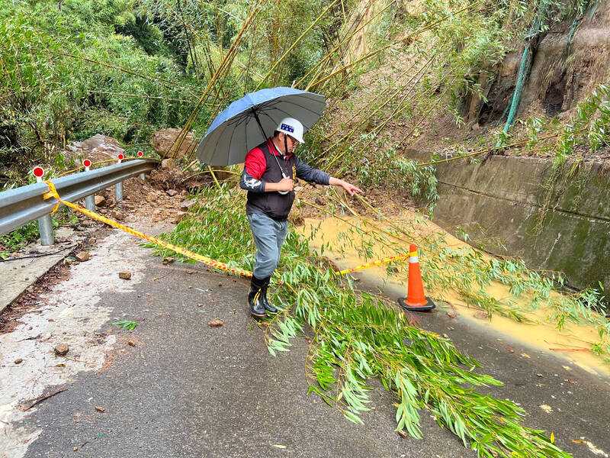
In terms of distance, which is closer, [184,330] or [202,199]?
[184,330]

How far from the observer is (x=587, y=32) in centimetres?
652

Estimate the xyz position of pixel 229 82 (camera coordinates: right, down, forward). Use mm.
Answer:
(-1691, -3271, 8984)

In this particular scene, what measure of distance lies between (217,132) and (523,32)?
700cm

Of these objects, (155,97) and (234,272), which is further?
(155,97)

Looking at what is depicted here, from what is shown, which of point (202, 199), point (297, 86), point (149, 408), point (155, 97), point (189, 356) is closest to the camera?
point (149, 408)

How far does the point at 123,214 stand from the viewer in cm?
609

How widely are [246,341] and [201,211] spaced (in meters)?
2.33

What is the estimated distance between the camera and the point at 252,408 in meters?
2.15

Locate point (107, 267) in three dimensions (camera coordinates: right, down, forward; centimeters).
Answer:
(-191, 37, 389)

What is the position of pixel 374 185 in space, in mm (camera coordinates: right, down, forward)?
(1508, -942, 8812)

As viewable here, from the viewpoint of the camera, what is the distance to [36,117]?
5.54m

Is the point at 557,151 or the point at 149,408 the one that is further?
the point at 557,151

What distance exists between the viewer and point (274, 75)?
323 inches

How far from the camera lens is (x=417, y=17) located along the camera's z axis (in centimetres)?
549

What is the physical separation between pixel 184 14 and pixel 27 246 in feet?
17.2

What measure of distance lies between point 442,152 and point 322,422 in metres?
7.33

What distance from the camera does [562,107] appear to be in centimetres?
682

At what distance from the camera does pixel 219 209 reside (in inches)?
190

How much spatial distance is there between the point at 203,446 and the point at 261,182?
69.3 inches

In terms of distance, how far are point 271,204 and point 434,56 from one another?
4816 millimetres

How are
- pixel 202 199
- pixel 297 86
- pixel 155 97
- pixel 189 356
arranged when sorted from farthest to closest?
pixel 155 97 → pixel 297 86 → pixel 202 199 → pixel 189 356

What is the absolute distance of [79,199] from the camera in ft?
15.0
